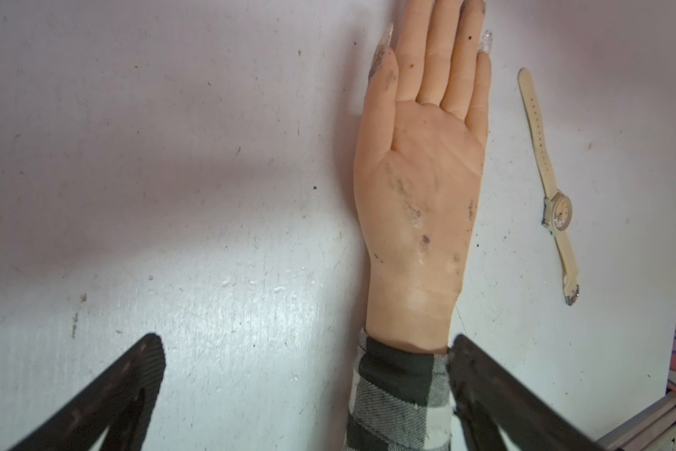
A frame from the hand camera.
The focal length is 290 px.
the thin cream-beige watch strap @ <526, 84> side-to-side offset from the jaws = 18.2 cm to the right
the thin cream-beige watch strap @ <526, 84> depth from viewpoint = 23.2 cm
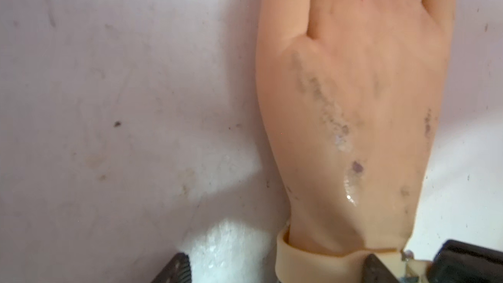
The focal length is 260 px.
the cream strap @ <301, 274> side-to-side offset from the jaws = 1.2 cm to the right
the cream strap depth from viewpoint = 9.9 cm
